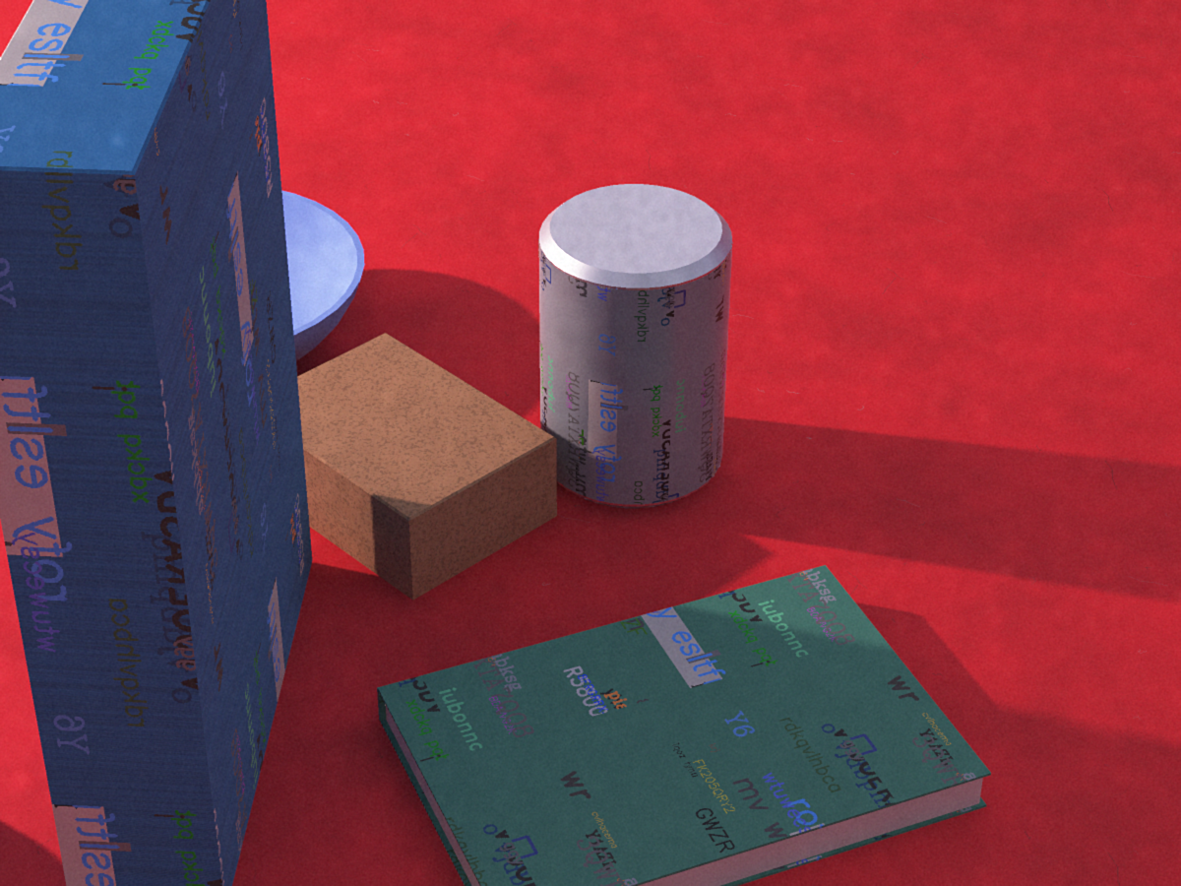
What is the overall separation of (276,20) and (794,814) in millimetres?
665

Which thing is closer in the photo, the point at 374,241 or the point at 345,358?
the point at 345,358

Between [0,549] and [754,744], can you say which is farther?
[0,549]

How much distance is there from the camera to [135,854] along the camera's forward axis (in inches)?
29.53

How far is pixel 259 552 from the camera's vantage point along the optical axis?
797 millimetres

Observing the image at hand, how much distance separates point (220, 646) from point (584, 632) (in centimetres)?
16.1

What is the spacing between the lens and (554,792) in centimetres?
78.6

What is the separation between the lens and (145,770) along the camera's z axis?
728 millimetres

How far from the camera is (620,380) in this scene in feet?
2.943

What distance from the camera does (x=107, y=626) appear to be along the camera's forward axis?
694mm

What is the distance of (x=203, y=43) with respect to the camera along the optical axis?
67.8 cm

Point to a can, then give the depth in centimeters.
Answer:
(634, 343), 88.6 centimeters

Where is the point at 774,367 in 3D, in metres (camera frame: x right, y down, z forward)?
(0.079, -0.033, 1.019)

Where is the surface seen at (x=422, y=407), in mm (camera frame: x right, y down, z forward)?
(-66, -14, 925)

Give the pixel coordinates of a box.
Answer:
[417, 466]

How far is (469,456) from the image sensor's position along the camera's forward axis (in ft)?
2.950

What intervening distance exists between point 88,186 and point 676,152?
59.7cm

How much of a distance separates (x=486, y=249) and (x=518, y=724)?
340 mm

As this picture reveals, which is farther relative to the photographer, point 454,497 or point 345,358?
point 345,358
